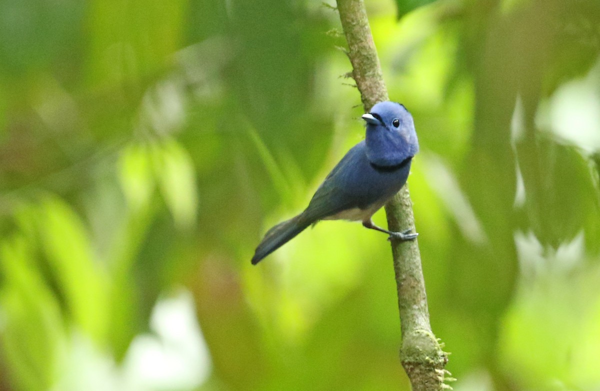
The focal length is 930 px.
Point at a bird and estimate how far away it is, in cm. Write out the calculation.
Location: (358, 179)
Opposite edges: (252, 264), (413, 125)
Apparent size = √((413 - 252)² + (264 - 125)²) = 213 px
Real size ≈ 11.8 cm
Distance = focal length · real size / apparent size = 930 · 11.8 / 213 = 51.5 cm
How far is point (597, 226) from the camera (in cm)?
44.5
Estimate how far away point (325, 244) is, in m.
0.60
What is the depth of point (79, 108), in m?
0.58
